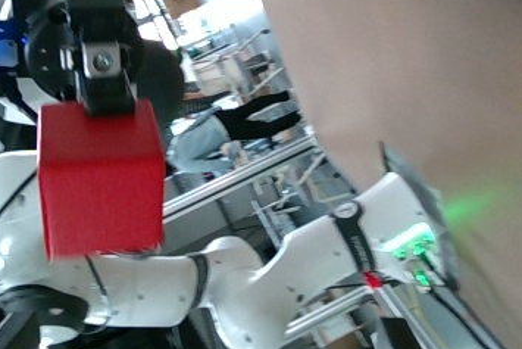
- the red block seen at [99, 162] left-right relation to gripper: left
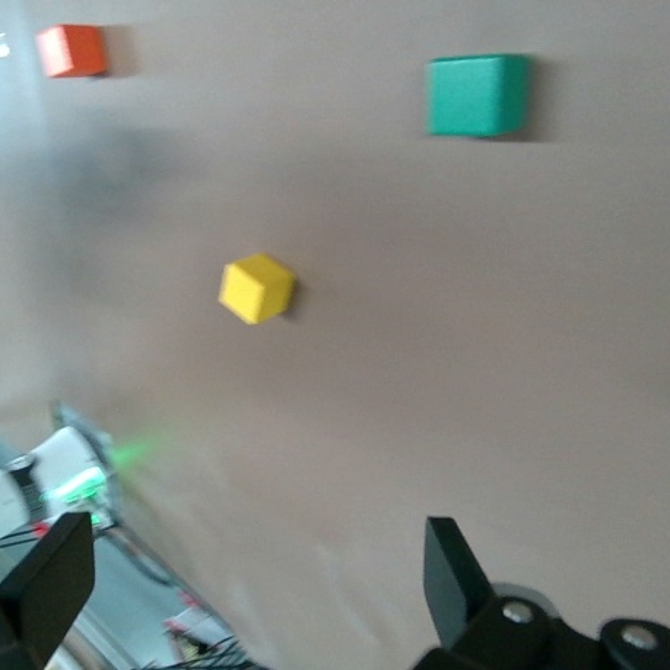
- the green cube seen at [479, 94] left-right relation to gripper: right
